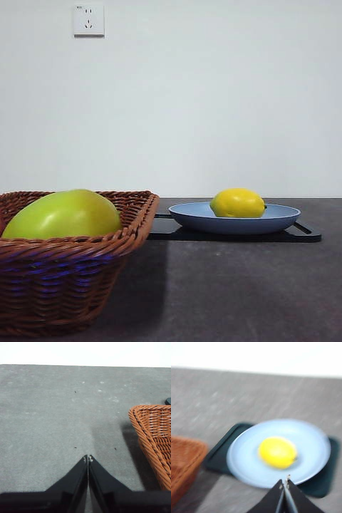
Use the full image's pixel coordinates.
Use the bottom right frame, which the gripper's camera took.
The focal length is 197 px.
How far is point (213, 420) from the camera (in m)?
0.550
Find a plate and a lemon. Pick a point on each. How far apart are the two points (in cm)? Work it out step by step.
Plate: pixel (314, 440), depth ≈ 42.2 cm
Lemon: pixel (277, 452), depth ≈ 35.0 cm
Difference in the image plane ≈ 8.0 cm
Depth difference = 42.2 − 35.0 = 7.2 cm
Distance = √(difference in the image plane² + depth difference²) = √(8.0² + 7.2²) = 10.8 cm
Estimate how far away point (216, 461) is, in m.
0.415
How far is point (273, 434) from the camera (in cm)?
45.7
